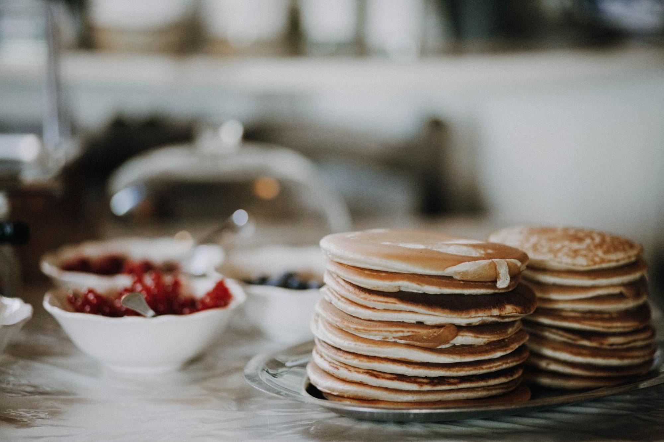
the depth at the metal spoon @ (215, 239)? I need it in cm. No need to be exact.
approximately 84 centimetres
Let me know the depth of the small white bowl @ (144, 332). I need it in cm. No need to be exact.
approximately 60 centimetres
camera to the top pancake @ (425, 255) distance pls
I need it in cm. No need to be exact.
approximately 55 centimetres
Identify the one closer to the camera: the stack of pancakes @ (420, 321) or pixel (282, 322).
the stack of pancakes @ (420, 321)
How far does the camera sit from the golden brown pancake @ (398, 395)? I need it in cm. No need to be exact.
approximately 55 centimetres
How far from the small white bowl @ (144, 332) is the top pancake @ (425, 255)? I need it in cm. No need to be exact.
approximately 19 centimetres
